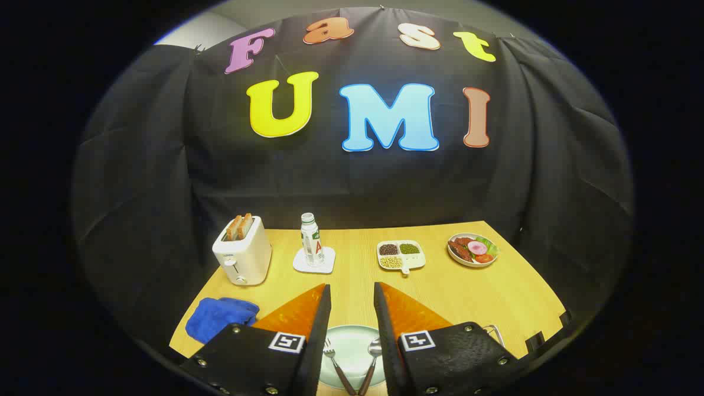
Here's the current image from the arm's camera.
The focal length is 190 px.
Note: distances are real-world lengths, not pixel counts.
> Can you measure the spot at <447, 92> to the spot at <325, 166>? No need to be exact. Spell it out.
forty-seven centimetres
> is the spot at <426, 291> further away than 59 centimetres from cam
no
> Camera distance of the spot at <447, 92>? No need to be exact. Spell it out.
forty-four centimetres
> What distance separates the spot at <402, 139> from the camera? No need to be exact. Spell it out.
fifty-one centimetres
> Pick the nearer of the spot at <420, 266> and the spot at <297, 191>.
the spot at <420, 266>
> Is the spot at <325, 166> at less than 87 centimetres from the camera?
yes
